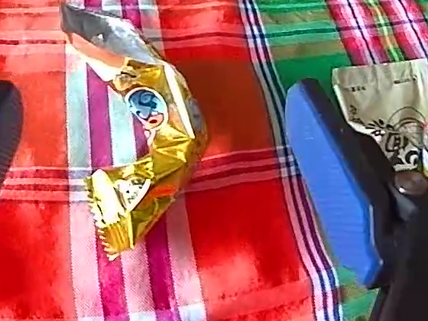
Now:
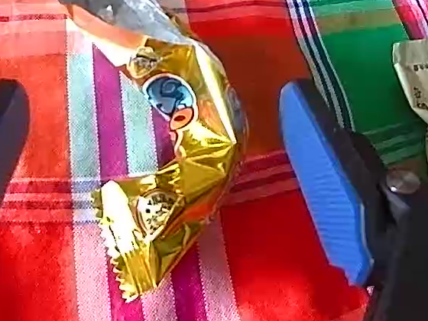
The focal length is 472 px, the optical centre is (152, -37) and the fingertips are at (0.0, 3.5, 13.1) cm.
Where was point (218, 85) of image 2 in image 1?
[182, 96]
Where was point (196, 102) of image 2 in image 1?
[167, 109]
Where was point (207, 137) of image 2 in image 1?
[172, 134]
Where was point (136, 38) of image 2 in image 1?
[121, 59]
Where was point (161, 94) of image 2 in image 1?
[139, 103]
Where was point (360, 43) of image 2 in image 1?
[306, 67]
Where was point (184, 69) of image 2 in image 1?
[157, 84]
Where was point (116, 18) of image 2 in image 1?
[106, 44]
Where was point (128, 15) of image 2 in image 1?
[115, 42]
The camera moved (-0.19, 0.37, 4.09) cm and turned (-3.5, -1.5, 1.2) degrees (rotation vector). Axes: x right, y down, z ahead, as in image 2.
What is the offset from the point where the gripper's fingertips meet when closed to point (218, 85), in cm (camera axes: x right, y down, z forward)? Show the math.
Match in image 1: (182, 96)
Lens distortion: small
With the camera's turn undone = (182, 96) rotated by (3.5, 1.5, -1.2) degrees = (196, 65)
Disparity in x = 196 − 218 = -22 px
Pixels from centre = 196 − 152 = 44 px
Depth = (focal length × move right − pixels from centre × move ahead) / disparity = (472 × (-0.19) − 44 × 4.09) / (-22) = (-89.68 − 179.96) / (-22) = -269.64 / (-22) = 12.3 cm
Right of the camera = (x − centre x) × depth / focal length = (218 − 152) × 12.3 / 472 = 1.7 cm
Down from the camera = (y − centre y) × depth / focal length = (85 − (-37)) × 12.3 / 472 = 3.2 cm
Offset = (right, down, depth) − fingertips = (1.7, 3.2, 12.3) − (0.0, 3.5, 13.1) = (1.7, -0.3, -0.8) cm
Would closing now pinch that exact spot? yes
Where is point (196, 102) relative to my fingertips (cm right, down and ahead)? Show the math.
Match in image 1: (167, 109)
Lens distortion: small
With the camera's turn undone = (167, 109) rotated by (3.5, 1.5, -1.2) degrees = (182, 78)
Disparity in y = 78 − 102 = -24 px
Pixels from centre = 78 − (-37) = 115 px
Depth = (focal length × move down − pixels from centre × move ahead) / disparity = (472 × 0.37 − 115 × 4.09) / (-24) = (174.64 − 470.35) / (-24) = -295.71 / (-24) = 12.3 cm
Right of the camera = (x − centre x) × depth / focal length = (196 − 152) × 12.3 / 472 = 1.1 cm
Down from the camera = (y − centre y) × depth / focal length = (102 − (-37)) × 12.3 / 472 = 3.6 cm
Offset = (right, down, depth) − fingertips = (1.1, 3.6, 12.3) − (0.0, 3.5, 13.1) = (1.1, 0.1, -0.8) cm
Would closing now pinch that exact spot? yes
